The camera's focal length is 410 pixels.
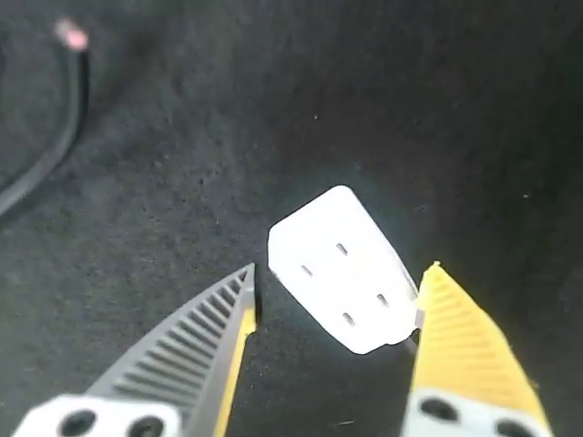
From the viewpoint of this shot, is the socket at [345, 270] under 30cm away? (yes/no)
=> yes
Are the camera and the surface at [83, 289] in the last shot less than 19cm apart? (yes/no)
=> yes
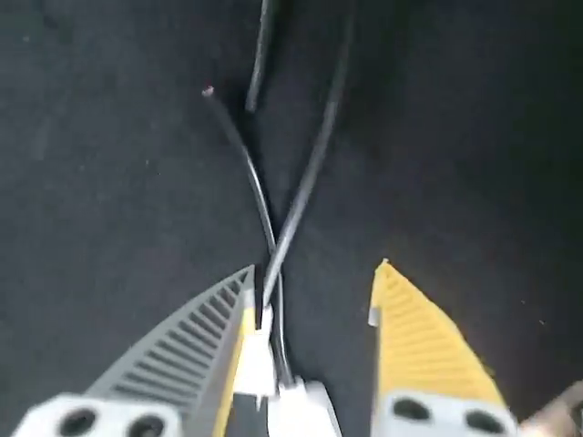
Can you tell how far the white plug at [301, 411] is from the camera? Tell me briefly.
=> Maybe 19.4cm.
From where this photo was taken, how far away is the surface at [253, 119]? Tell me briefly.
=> Depth: 14.8cm.
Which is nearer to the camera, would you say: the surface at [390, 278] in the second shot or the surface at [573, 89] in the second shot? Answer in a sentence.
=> The surface at [390, 278] in the second shot sits closer.
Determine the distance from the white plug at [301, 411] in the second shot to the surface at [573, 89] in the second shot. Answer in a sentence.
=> That's roughly 17.1cm.
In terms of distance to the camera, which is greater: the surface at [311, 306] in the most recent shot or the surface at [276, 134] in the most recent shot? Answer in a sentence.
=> The farther one is the surface at [311, 306] in the most recent shot.
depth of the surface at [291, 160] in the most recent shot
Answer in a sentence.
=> It's 15.4cm away.
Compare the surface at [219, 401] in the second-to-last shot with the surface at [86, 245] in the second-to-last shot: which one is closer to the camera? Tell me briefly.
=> Closer: the surface at [219, 401] in the second-to-last shot
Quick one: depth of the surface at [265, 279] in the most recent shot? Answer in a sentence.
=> It's roughly 17.2cm from the lens.
